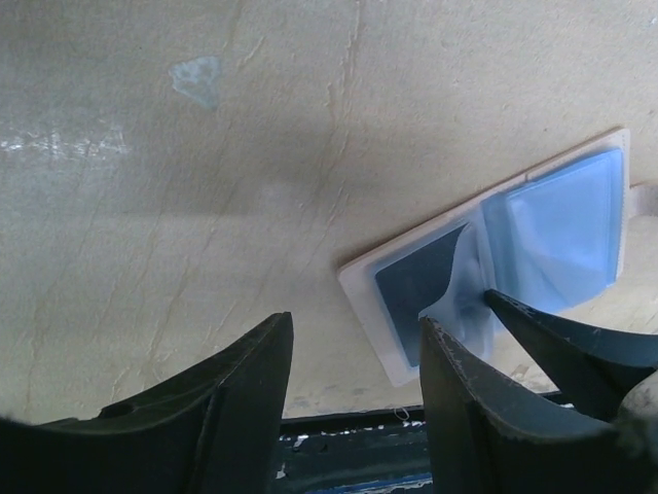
Query: Distance from the point at (595, 253) to the point at (257, 143)?
a) 9.3cm
b) 43.0cm
c) 20.0cm
d) 92.8cm
Result: c
Query: Tell me how far it is between the point at (552, 230) and the point at (144, 126).
a) 9.1cm
b) 19.5cm
Result: b
Query: how far away is the point at (217, 232) from the camera in this shot
a) 8.1cm
b) 12.3cm
c) 18.7cm
Result: c
Query: What distance is the point at (257, 143) from the camera at?
a) 17.0cm
b) 36.6cm
Result: a
Query: What's the camera depth reading for the point at (144, 126)?
a) 11.2cm
b) 15.9cm
c) 5.6cm
d) 7.9cm
Result: b
Query: Is the point at (595, 253) farther from the camera than the point at (341, 265)?
a) No
b) Yes
Result: b
Query: Are the camera and the point at (552, 230) separated by more than 10cm?
a) Yes
b) No
Result: a
Query: How far into the scene is the point at (474, 381), counting from the camera?
a) 8.5cm
b) 17.4cm
c) 35.7cm
Result: a
